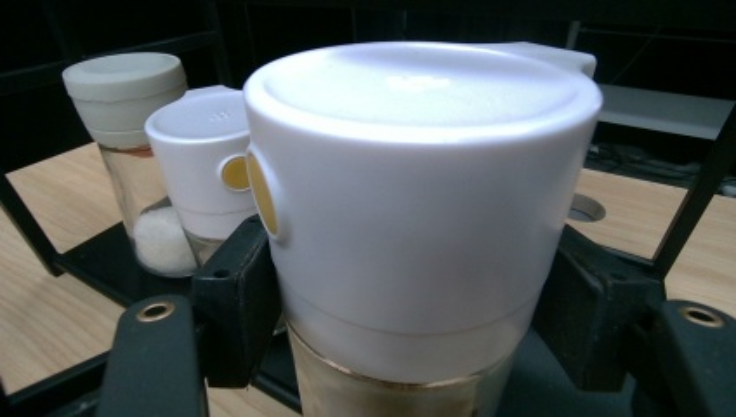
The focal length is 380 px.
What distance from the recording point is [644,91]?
145.5 centimetres

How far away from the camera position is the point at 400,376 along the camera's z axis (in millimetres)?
60

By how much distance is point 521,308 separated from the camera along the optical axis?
6.0cm

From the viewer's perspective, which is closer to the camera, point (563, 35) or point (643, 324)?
point (643, 324)

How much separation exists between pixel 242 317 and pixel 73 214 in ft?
1.224

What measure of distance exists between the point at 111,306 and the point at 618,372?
0.289m

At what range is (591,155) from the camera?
175.4cm

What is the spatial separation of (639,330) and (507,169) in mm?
45

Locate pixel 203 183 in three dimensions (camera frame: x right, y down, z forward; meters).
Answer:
(-0.065, -0.010, 0.151)

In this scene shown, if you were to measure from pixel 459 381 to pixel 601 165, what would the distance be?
192.8 cm

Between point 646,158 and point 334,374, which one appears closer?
point 334,374

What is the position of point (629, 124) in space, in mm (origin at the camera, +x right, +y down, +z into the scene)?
(1061, -340, 1517)

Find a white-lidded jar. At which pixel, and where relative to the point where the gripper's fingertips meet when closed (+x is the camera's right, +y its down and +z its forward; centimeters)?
(408,216), offset (-0.4, -0.6, -6.9)

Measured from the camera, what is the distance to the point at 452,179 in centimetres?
4.1

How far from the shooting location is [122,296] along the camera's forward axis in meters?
0.242

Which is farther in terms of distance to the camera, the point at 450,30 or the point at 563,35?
the point at 450,30

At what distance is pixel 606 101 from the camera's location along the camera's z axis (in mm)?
1524

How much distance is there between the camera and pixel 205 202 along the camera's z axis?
156 millimetres
